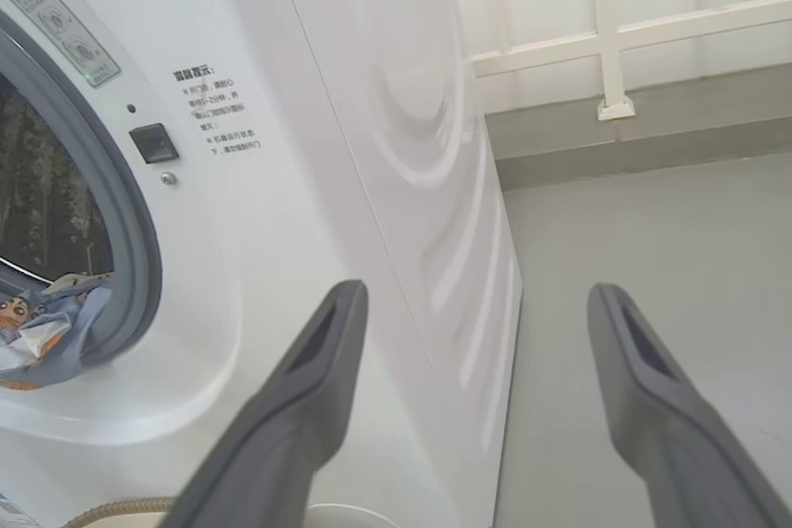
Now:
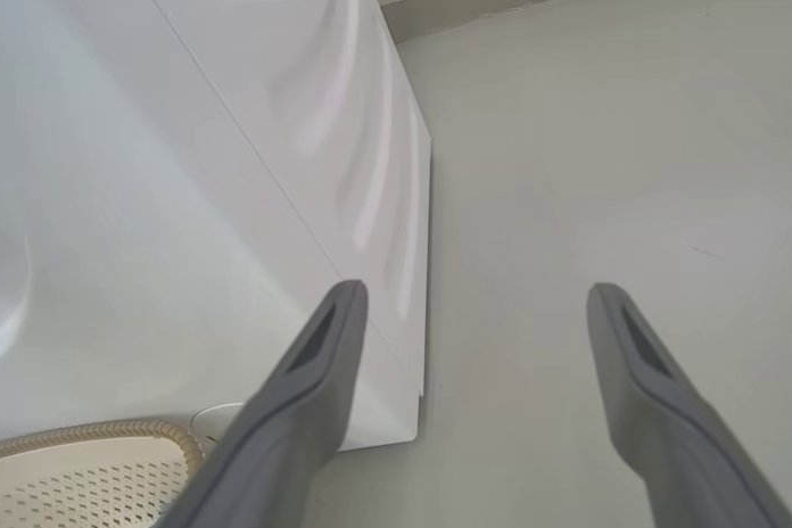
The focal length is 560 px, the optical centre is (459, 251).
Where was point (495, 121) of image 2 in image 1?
[582, 276]
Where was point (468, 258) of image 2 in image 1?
[545, 402]
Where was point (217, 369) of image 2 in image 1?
[335, 471]
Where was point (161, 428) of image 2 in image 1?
hidden
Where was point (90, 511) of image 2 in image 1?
out of view
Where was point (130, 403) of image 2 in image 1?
hidden
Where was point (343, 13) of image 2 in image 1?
[472, 186]
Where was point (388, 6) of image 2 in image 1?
[501, 161]
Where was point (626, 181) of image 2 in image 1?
[700, 353]
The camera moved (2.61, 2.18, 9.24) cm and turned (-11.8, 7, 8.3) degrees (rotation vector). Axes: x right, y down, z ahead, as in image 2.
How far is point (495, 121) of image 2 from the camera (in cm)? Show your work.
In image 1: (582, 276)
Lens distortion: small
Without the rotation = (582, 276) rotated by (11.8, -7, -8.3) degrees = (507, 148)
Parallax in y = 148 - 121 = 27 px
Pixels from centre = 148 - 251 = -103 px
Depth = (focal length * move down - pixels from centre * move ahead) / parallax = (560 * 2.18 - (-103) * 9.24) / 27 = (1220.8 - (-951.72)) / 27 = 2172.52 / 27 = 80.5 cm
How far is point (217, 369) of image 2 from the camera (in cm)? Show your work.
In image 1: (335, 471)
Lens distortion: small
Without the rotation = (335, 471) rotated by (11.8, -7, -8.3) degrees = (295, 371)
Parallax in x = 295 - 217 = 78 px
Pixels from centre = 295 - 459 = -164 px
Depth = (focal length * move right - pixels from centre * move ahead) / parallax = (560 * 2.61 - (-164) * 9.24) / 78 = (1461.6 - (-1515.36)) / 78 = 2976.96 / 78 = 38.2 cm
